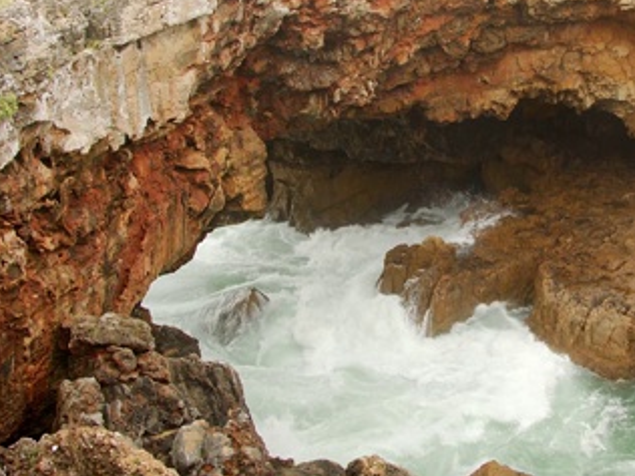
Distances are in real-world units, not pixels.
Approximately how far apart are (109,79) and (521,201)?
465 inches

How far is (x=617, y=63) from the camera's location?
64.8ft

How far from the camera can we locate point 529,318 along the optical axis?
2106 centimetres

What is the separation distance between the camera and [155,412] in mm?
13384

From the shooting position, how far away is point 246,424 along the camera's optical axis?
14345mm

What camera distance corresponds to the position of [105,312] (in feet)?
53.1

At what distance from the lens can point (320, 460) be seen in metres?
15.6

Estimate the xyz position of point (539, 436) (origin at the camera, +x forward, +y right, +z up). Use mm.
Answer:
(18373, 3996, -3581)

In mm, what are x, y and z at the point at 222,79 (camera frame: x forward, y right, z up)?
(17654, -1617, 2712)

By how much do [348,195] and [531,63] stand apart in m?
7.29

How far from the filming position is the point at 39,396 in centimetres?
1464

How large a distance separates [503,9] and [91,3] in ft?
26.1

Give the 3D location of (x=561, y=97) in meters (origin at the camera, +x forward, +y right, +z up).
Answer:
(20.60, 4.99, 2.87)

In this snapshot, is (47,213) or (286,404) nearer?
(47,213)

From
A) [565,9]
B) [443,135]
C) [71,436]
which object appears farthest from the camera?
[443,135]

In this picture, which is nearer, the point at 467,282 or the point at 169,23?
the point at 169,23

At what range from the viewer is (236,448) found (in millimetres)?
12864

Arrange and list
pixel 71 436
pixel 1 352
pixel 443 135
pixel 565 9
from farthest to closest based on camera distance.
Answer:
pixel 443 135, pixel 565 9, pixel 1 352, pixel 71 436

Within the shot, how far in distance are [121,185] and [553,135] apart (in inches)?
450

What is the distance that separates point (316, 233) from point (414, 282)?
4.67 m

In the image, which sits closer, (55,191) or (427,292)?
(55,191)

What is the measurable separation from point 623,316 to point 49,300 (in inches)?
416

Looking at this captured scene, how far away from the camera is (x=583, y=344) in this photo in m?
19.7
